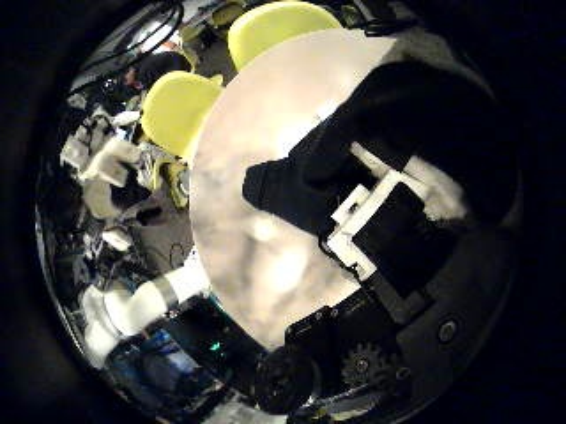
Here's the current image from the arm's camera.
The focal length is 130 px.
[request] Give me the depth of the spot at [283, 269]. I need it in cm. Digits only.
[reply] 21.3
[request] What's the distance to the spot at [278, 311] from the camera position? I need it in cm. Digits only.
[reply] 22.4
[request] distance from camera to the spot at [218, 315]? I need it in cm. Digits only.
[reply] 37.7
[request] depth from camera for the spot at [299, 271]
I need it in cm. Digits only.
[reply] 20.4
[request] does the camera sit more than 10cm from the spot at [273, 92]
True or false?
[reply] True.
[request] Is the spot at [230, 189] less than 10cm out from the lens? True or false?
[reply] False.
